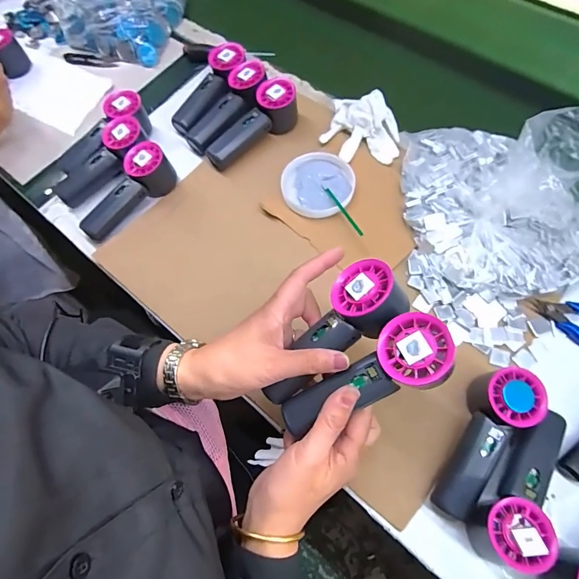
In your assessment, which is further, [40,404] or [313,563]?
[313,563]

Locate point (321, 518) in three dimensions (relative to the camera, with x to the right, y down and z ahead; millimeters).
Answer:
(89, 632, 985)

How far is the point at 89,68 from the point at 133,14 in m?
0.123

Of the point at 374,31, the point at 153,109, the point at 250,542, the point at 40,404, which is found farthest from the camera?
the point at 374,31

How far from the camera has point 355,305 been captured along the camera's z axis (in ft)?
1.053

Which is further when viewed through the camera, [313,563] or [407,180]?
[313,563]

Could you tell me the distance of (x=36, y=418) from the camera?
0.645 ft

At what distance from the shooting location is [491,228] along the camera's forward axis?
46.2 cm

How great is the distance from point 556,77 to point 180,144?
64.9 cm

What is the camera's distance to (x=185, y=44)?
706 mm

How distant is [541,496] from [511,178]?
32.7 cm

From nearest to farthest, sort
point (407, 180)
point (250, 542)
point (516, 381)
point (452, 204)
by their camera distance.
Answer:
point (250, 542), point (516, 381), point (452, 204), point (407, 180)

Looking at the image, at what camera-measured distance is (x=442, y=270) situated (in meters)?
0.464

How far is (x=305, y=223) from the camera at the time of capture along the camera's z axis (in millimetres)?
533

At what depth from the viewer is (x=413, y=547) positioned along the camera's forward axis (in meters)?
0.355

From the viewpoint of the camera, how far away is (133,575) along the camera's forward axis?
192 millimetres

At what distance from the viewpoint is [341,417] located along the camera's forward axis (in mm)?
293

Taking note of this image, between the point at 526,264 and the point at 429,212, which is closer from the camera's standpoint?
the point at 526,264

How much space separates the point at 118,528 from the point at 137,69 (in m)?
0.753

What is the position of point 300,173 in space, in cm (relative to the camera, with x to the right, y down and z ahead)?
(1.6, -16.5, 56.3)

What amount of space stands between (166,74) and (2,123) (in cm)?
27.8

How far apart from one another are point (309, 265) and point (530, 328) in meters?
0.288

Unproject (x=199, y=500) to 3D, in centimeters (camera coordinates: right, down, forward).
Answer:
(-6.6, 15.5, 26.2)
